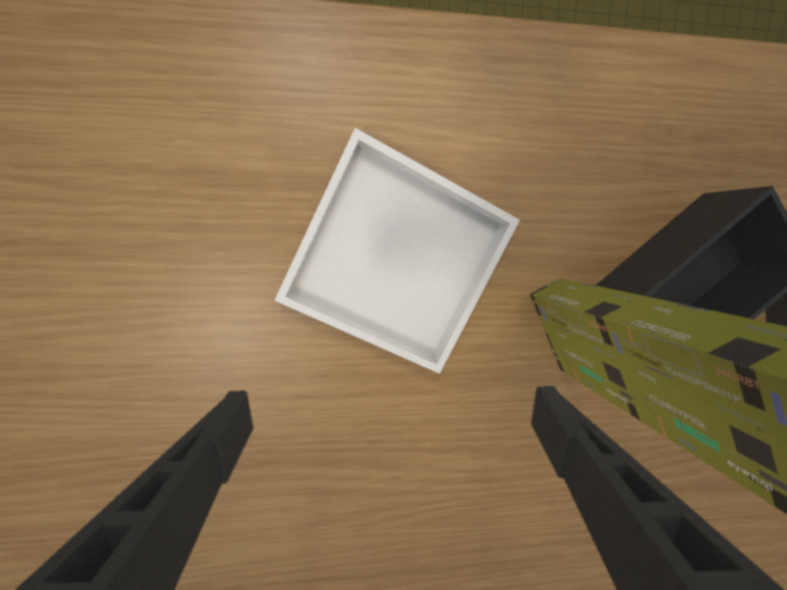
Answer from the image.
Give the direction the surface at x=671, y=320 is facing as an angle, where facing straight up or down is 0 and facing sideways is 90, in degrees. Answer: 90
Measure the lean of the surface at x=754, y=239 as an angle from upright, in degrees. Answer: 0
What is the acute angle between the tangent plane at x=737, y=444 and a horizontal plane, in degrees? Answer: 90
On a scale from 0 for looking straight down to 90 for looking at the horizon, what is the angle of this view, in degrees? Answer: 12
